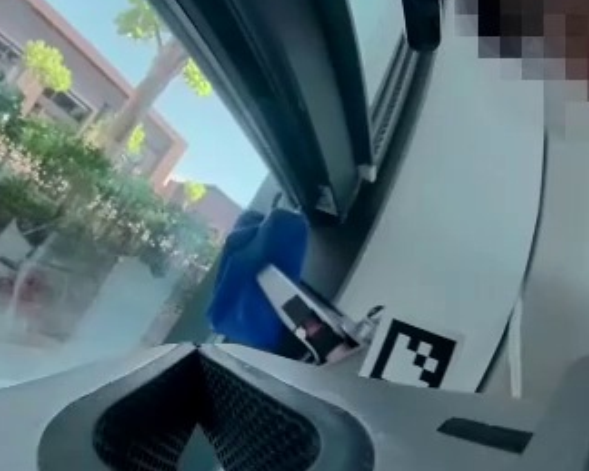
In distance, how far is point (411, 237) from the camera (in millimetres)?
491

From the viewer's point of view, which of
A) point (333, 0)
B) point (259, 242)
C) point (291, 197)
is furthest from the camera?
point (291, 197)

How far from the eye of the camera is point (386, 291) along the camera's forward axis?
0.470m

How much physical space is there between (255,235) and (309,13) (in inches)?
8.21

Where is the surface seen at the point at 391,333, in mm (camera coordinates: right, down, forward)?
(72, 69, 204)

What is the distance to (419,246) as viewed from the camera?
0.482 meters

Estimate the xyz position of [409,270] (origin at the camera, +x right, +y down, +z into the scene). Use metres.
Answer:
(0.190, 0.057, 0.473)

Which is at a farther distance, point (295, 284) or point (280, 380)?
point (295, 284)

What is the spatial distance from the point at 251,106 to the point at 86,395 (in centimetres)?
27.5

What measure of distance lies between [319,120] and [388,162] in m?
0.269

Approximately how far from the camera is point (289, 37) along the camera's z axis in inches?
7.15

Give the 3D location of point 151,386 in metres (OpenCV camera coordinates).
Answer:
(-0.040, 0.048, 0.072)

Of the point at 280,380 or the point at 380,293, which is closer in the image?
the point at 280,380

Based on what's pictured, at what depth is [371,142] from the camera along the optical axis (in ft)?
1.241

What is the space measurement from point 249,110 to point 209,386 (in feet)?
0.836

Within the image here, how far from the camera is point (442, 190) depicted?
1.654 feet

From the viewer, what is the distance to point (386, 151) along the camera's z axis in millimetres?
490

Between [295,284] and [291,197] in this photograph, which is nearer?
[295,284]

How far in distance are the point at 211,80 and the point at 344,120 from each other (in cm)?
16.2

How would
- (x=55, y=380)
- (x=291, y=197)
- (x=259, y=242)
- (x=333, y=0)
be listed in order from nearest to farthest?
(x=55, y=380) → (x=333, y=0) → (x=259, y=242) → (x=291, y=197)

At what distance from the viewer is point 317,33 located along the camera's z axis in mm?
212

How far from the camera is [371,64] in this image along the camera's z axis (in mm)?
468

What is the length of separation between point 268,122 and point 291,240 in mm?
132
